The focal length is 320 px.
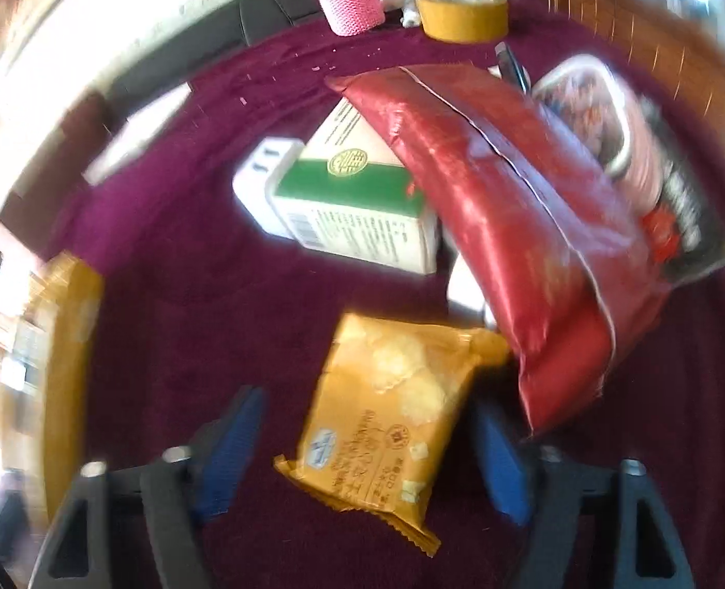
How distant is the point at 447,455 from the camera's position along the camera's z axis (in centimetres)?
10.9

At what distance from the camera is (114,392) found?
6.61 inches

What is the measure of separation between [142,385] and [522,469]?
0.208 metres

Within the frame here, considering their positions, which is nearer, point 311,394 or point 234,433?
point 234,433

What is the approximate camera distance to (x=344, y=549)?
3.91 inches

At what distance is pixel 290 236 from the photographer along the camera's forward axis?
17.5 centimetres

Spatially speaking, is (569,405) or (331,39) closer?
(569,405)

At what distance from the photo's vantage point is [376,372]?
0.104m

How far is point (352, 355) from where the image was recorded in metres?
0.108

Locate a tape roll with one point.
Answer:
(463, 14)

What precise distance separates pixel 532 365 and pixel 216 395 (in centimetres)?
14.4

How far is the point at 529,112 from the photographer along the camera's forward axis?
0.103 meters

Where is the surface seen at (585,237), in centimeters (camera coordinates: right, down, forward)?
(6.4, -1.7, 7.5)

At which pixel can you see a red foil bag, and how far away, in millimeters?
[512, 226], 81 millimeters

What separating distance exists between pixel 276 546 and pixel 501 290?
0.453 ft

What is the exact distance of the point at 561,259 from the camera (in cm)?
7.4

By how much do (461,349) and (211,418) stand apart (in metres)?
0.126

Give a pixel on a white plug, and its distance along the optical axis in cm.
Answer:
[267,170], 14.1 cm

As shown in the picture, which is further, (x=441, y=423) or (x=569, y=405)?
(x=441, y=423)

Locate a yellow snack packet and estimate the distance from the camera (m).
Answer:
(388, 412), 0.098 m

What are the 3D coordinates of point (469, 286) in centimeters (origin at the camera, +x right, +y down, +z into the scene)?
(4.3, -0.3, 12.3)
